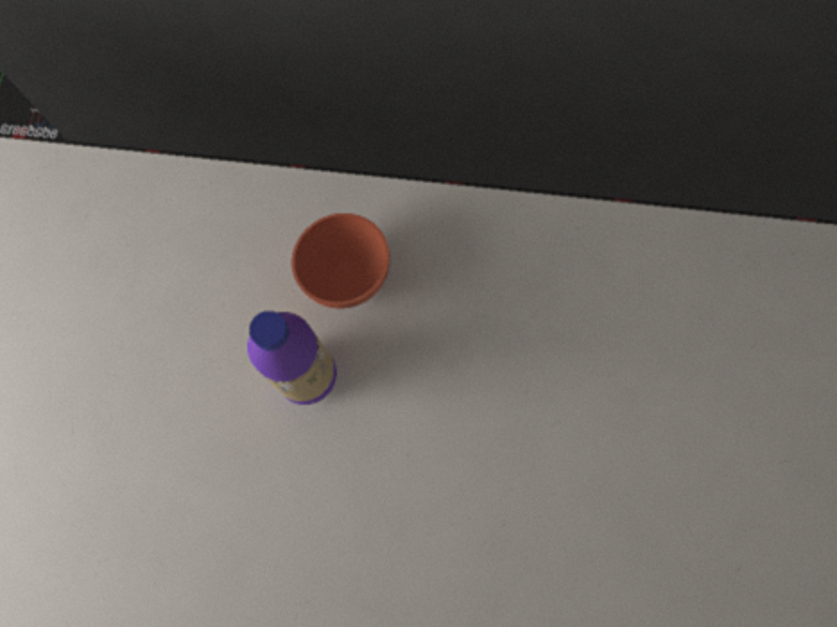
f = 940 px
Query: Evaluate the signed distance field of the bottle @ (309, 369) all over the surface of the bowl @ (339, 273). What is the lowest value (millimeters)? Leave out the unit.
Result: 29
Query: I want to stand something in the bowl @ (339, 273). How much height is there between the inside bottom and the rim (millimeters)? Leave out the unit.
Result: 47
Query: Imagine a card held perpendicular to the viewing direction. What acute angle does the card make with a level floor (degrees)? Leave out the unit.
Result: 20
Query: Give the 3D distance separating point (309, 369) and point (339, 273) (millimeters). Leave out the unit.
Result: 143
